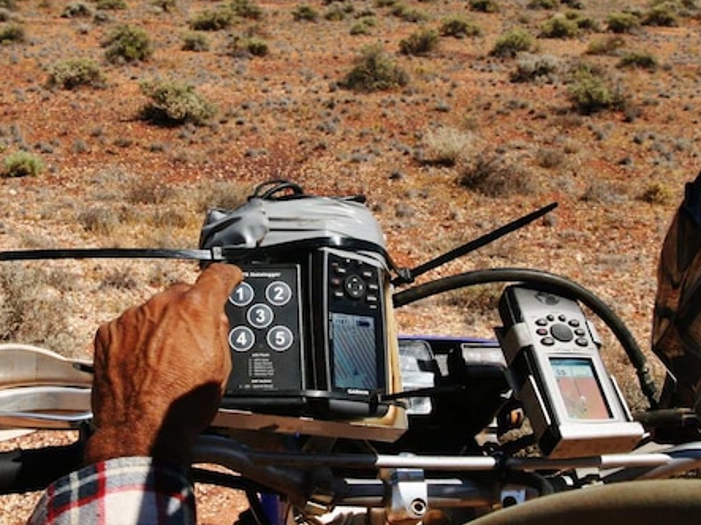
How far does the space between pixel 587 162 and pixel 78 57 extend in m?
9.42

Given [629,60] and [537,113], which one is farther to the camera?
[629,60]

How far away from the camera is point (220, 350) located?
4.01 ft

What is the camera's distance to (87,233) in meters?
7.39

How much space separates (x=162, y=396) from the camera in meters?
1.14

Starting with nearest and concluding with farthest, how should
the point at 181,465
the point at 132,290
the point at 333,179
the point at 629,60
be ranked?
the point at 181,465
the point at 132,290
the point at 333,179
the point at 629,60

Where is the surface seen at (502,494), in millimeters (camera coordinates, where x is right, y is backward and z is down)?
(282, -1612, 434)

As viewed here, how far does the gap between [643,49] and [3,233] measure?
1471 centimetres

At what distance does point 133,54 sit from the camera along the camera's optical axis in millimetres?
15261

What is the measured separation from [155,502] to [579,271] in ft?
22.3

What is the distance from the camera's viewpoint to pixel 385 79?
45.6 ft

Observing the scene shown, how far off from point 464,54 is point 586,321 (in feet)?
53.2

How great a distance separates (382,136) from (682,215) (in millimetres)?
9989

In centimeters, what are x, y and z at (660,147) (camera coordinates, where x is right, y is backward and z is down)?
(391, -1100, -146)

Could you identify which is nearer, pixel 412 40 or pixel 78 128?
pixel 78 128

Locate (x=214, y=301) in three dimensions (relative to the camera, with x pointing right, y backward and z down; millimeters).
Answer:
(-211, -1291, 60)

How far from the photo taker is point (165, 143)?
1060 cm

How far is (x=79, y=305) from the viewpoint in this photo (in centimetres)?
596

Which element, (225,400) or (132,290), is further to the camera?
(132,290)

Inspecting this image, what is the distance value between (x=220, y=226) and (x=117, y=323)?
0.47 metres

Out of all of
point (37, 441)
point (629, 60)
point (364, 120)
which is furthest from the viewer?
point (629, 60)

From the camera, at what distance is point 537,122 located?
12183 mm

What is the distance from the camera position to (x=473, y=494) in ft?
5.29
